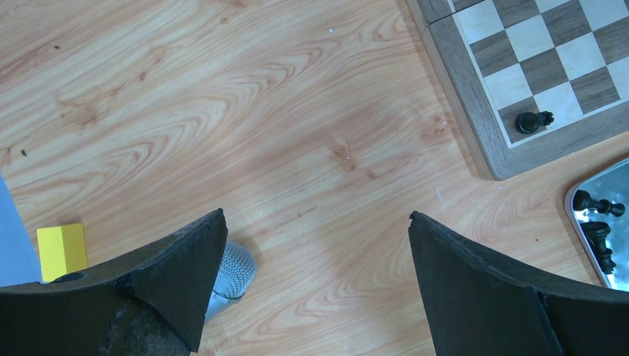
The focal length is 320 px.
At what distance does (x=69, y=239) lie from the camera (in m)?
0.30

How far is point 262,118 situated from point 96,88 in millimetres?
171

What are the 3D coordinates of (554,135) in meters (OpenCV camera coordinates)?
(0.192, -0.037, 0.259)

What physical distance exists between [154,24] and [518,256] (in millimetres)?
406

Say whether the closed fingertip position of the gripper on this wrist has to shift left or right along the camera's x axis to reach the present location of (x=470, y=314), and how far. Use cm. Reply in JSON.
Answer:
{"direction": "right", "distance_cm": 4.4}

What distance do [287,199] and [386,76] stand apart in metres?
0.15

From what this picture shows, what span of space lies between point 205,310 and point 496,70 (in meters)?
0.27

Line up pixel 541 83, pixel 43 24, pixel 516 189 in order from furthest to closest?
1. pixel 43 24
2. pixel 516 189
3. pixel 541 83

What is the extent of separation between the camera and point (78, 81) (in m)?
0.32

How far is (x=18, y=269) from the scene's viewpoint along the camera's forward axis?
324mm

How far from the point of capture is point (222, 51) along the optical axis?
30.4 cm

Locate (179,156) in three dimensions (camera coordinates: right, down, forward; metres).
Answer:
(-0.135, -0.024, 0.309)

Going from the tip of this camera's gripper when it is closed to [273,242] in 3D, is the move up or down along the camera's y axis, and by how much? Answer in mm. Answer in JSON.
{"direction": "down", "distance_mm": 41}

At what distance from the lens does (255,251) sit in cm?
30.4

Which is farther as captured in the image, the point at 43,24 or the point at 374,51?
the point at 43,24

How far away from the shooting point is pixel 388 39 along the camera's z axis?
0.29 meters

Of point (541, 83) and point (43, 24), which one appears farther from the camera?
point (43, 24)

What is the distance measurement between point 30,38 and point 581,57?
50.7cm

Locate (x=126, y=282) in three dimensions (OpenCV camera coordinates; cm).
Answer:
(-4.4, 2.3, 7.2)

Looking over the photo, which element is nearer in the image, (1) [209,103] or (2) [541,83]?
(2) [541,83]

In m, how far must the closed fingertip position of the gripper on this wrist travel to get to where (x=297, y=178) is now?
0.15

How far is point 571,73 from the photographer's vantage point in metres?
0.26

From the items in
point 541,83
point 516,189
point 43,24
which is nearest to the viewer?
point 541,83

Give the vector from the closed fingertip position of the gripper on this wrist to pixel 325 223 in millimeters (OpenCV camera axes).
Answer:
(7, 22, 150)

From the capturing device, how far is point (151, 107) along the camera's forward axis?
0.31 m

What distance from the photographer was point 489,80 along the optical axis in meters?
0.26

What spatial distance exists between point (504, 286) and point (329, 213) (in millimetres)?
227
